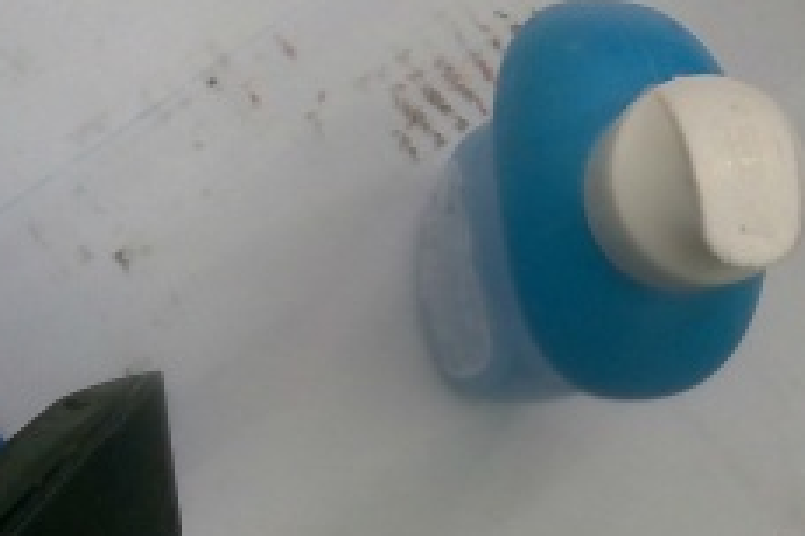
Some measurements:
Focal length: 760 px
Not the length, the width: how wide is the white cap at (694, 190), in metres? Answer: Around 0.032 metres
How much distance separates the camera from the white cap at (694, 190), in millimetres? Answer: Around 108 millimetres
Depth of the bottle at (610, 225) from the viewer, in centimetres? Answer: Around 12.0 centimetres
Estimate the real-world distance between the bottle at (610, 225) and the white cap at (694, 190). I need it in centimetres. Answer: Around 1.5 centimetres
